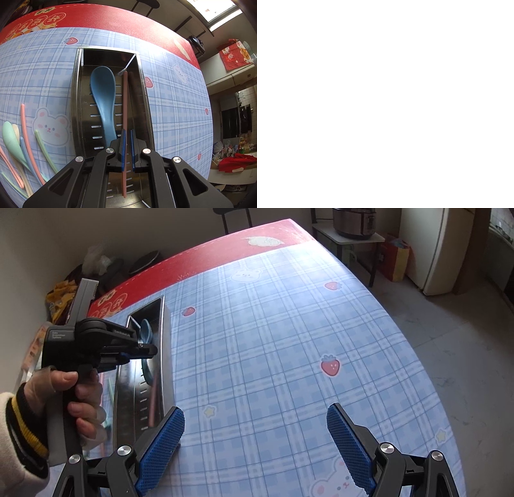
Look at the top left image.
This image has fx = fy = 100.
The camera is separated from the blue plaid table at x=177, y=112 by eight inches.
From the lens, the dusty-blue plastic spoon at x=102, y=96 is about six inches away.
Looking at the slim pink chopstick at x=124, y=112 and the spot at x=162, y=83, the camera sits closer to the slim pink chopstick at x=124, y=112.
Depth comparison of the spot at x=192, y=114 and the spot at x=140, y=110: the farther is the spot at x=192, y=114.
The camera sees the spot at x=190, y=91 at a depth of ten inches.
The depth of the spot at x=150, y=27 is ten inches.
